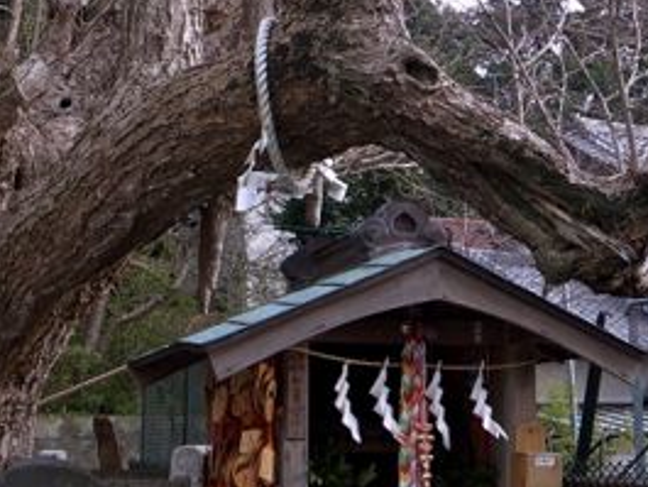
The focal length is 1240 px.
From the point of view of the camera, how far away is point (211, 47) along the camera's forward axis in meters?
9.59

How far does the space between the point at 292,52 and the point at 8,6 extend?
6.00 meters

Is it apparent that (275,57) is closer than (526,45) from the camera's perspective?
Yes

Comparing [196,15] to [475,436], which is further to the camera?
[196,15]

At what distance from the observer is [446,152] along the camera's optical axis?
603 centimetres

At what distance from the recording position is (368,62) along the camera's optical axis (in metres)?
5.78

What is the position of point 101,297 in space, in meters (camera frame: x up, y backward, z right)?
(-0.36, -8.59, -1.51)

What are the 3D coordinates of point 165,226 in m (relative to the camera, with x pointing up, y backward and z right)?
(0.11, -7.54, -0.95)

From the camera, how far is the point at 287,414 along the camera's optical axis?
568 centimetres

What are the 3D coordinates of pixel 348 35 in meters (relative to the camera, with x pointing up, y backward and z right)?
(0.99, -5.86, 0.12)

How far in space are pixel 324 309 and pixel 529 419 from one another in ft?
4.19

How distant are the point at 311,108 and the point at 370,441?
1674 millimetres

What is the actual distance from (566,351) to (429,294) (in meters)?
0.84

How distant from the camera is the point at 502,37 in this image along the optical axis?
26.5 ft

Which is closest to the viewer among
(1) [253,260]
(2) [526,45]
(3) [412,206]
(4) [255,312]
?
(4) [255,312]

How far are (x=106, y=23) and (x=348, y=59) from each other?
434 cm

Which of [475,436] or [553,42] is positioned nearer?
[475,436]

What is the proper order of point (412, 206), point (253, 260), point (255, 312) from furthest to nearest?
point (253, 260), point (412, 206), point (255, 312)

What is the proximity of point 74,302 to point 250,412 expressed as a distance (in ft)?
7.81

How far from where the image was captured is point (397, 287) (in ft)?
18.6

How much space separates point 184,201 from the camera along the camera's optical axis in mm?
7236

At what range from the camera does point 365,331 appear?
5951mm

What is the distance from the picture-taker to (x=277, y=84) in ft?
20.0
